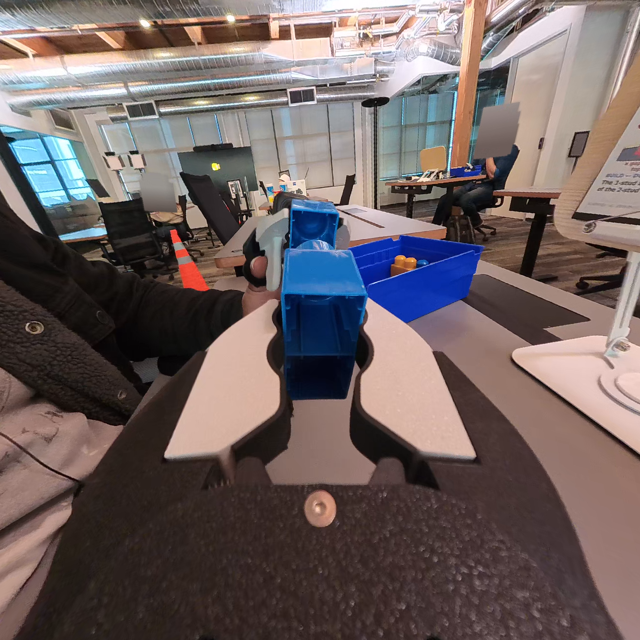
The blue bin at [426, 280] is at a depth of 0.45 meters.
Of the longer blue block at [322, 329] and the point at [170, 51], the one with the larger depth is the point at [170, 51].
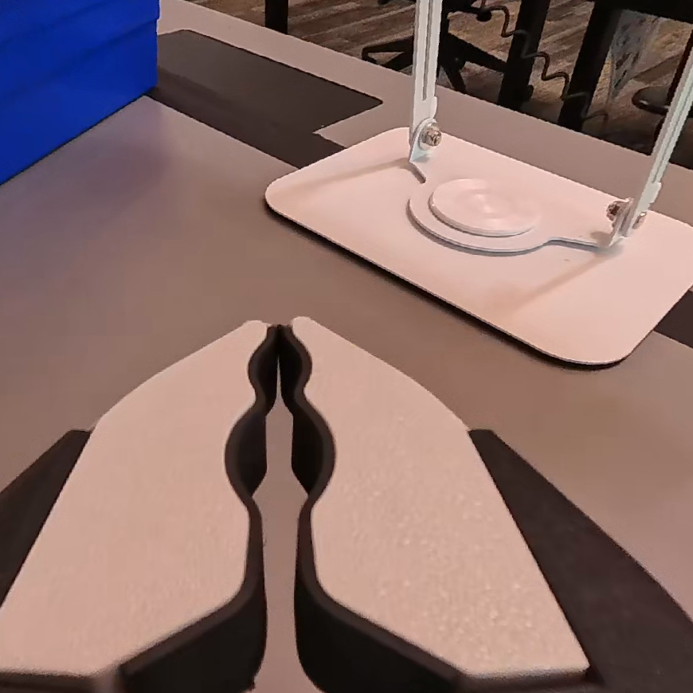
The point at [444, 442] is at a depth of 0.10 meters.
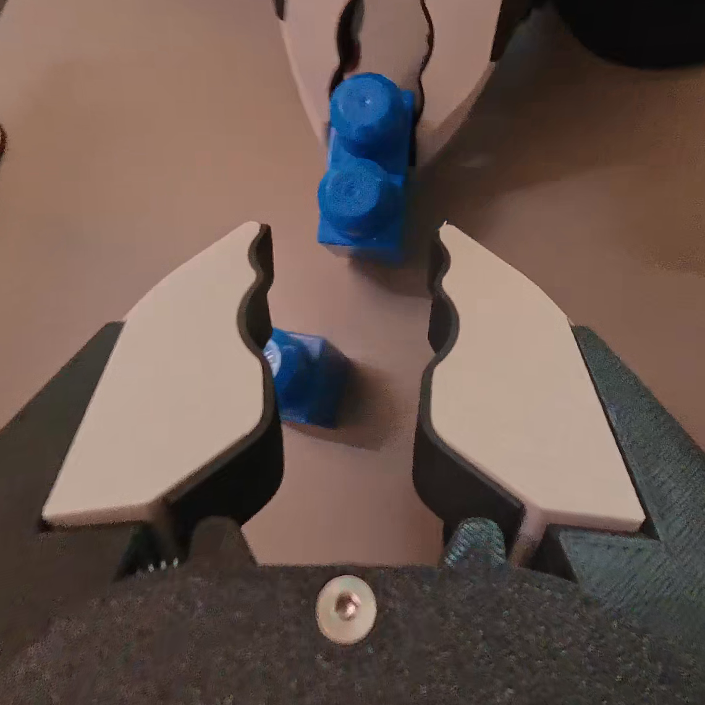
The two-stud block at [365, 180] is at a depth of 0.16 meters.
